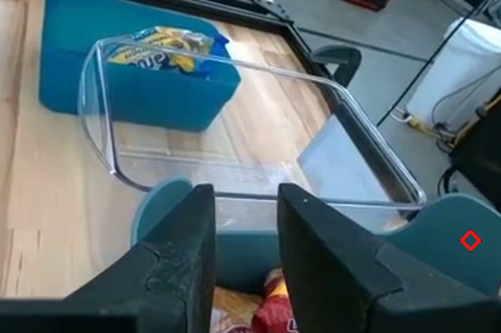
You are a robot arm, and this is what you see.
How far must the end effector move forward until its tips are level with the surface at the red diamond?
178 mm
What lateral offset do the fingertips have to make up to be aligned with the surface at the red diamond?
173 mm to the right
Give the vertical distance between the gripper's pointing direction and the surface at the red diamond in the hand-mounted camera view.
136 mm down
